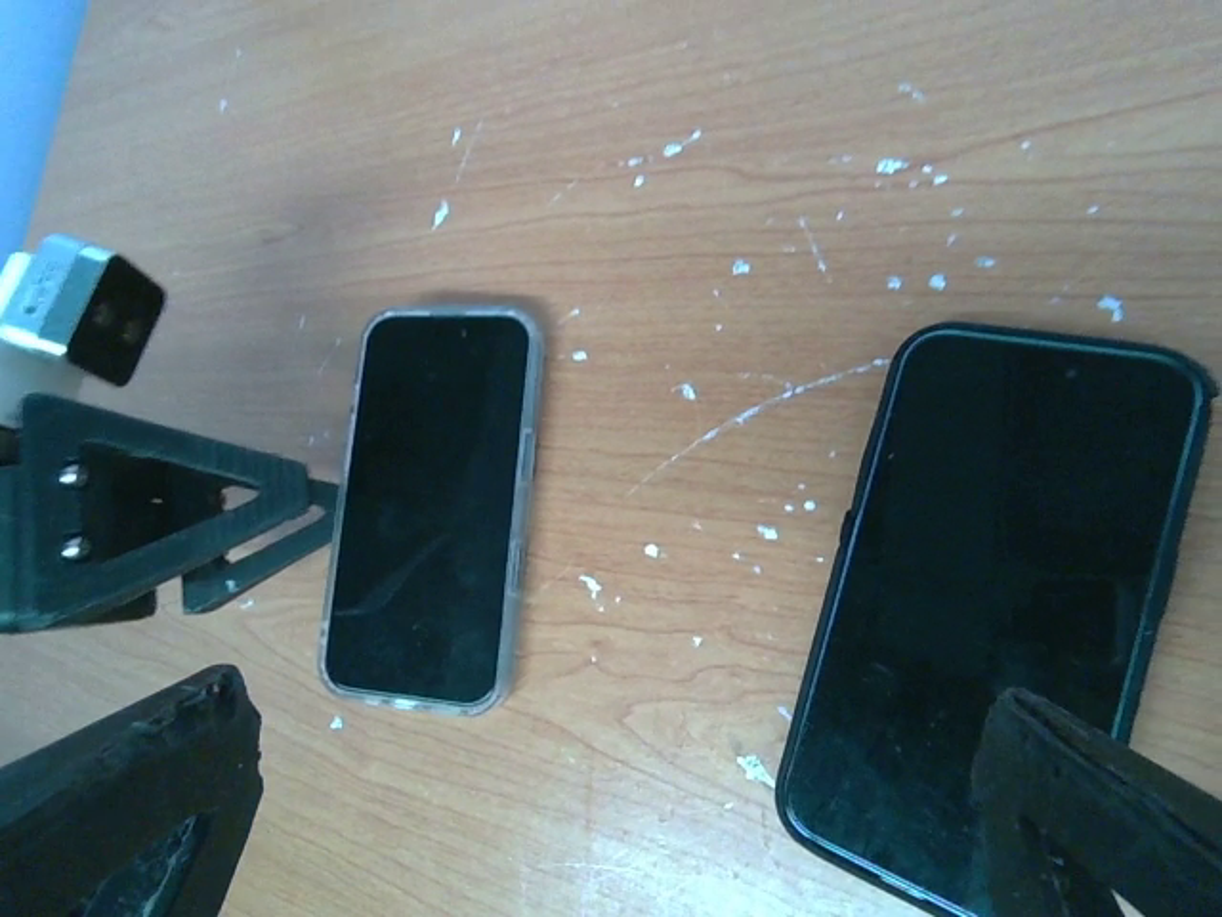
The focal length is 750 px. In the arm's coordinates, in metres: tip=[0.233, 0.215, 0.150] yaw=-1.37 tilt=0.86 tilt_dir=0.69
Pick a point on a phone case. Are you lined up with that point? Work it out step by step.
Phone case: pixel (1041, 339)
Where the gripper would land, going straight down: (850, 675)
Error right in the image ~ 0.057 m
Error up in the image ~ 0.086 m
Image right, in the arm's axes = (cos(yaw), sin(yaw)) = (cos(-1.37), sin(-1.37)) = (0.199, -0.980)
Image up, in the arm's axes = (-sin(yaw), cos(yaw)) = (0.980, 0.199)
Move = error right * image right + error up * image up = 0.057 * (0.199, -0.980) + 0.086 * (0.980, 0.199) = (0.096, -0.039) m
Target = tip + move = (0.233, 0.215) + (0.096, -0.039) = (0.329, 0.176) m
Length of the move = sqrt(0.096**2 + (-0.039)**2) = 0.104 m
Lined up (within 0.02 m)? 0.104 >= 0.02, so no
